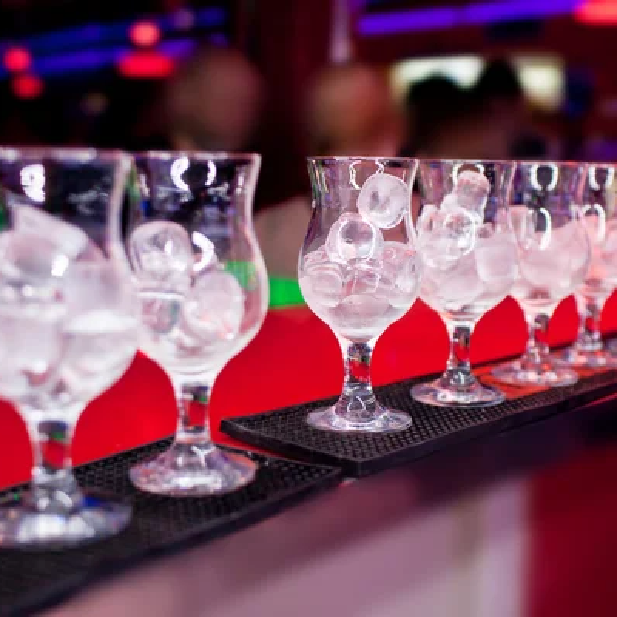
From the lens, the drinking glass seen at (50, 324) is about 66.5 centimeters away.
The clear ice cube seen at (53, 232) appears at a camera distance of 68.1 centimeters.
